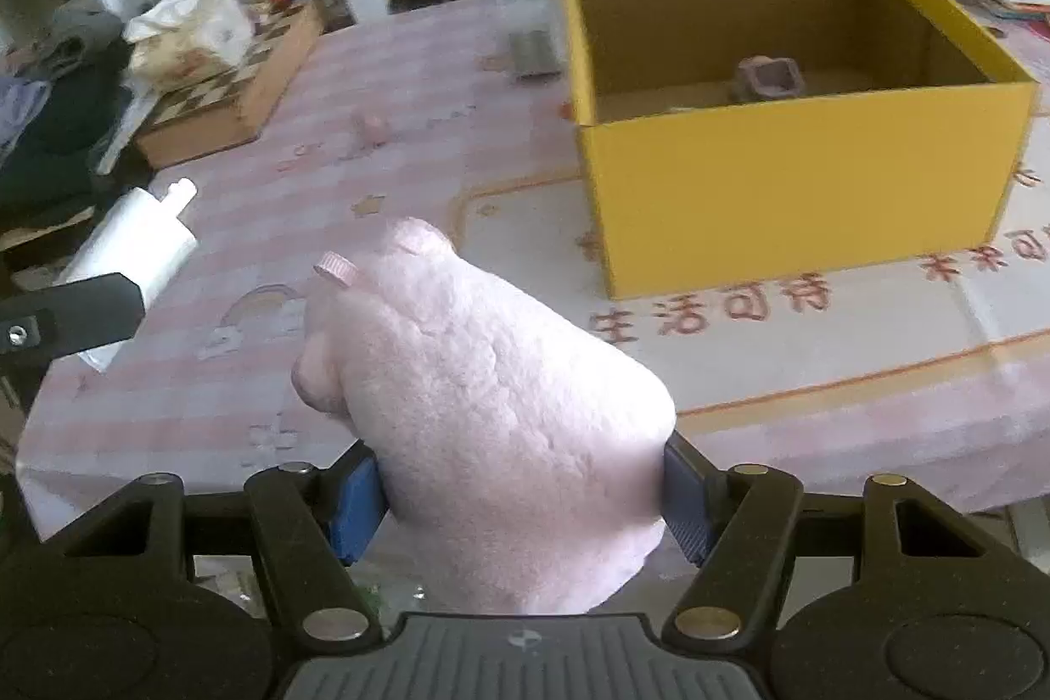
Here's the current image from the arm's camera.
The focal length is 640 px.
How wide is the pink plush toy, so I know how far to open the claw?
0.053 meters or so.
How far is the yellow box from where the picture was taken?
Roughly 0.274 meters.
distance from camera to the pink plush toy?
Estimated at 0.115 meters.
